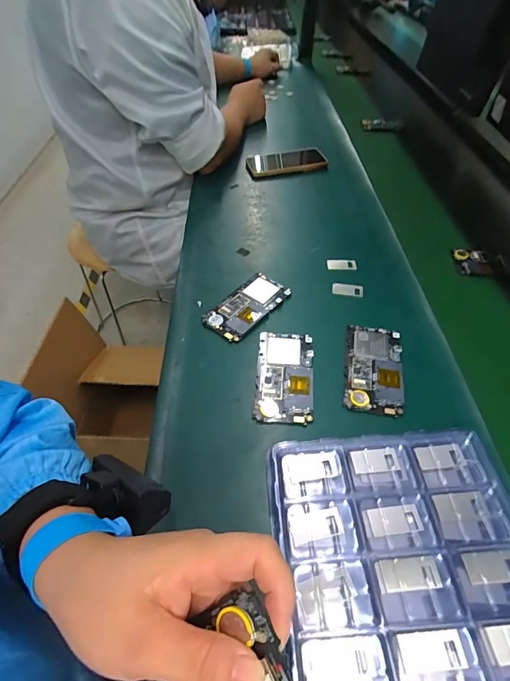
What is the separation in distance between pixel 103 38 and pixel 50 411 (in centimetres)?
61.6

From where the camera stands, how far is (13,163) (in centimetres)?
128.8

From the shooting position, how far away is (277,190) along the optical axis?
29.33 inches

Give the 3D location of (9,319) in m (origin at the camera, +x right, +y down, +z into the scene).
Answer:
(-1.074, -0.094, 1.635)

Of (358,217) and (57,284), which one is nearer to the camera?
(358,217)

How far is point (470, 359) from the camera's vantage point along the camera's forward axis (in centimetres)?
59.7

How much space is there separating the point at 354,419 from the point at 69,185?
0.833 meters

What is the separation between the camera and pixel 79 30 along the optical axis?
2.120 ft

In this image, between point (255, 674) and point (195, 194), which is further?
point (195, 194)

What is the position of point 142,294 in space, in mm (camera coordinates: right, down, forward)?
(-455, -188, 1517)

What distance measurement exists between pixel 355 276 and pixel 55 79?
2.183 feet

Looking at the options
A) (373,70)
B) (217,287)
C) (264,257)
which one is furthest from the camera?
(373,70)

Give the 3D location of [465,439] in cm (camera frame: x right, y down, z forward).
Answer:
(20.5, 9.6, 36.4)

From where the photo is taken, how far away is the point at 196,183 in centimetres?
76.3

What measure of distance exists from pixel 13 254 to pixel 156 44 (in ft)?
4.214

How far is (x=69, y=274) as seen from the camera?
5.172ft

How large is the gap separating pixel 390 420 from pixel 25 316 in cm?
170.3

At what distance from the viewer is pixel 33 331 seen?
5.503 feet

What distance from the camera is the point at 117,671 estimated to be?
16.6 centimetres

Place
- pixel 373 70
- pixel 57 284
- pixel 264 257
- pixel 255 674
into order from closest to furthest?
1. pixel 255 674
2. pixel 264 257
3. pixel 373 70
4. pixel 57 284

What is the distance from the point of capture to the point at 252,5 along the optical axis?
5.558 ft

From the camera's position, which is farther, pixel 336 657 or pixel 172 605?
pixel 336 657

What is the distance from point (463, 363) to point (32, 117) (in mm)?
1241
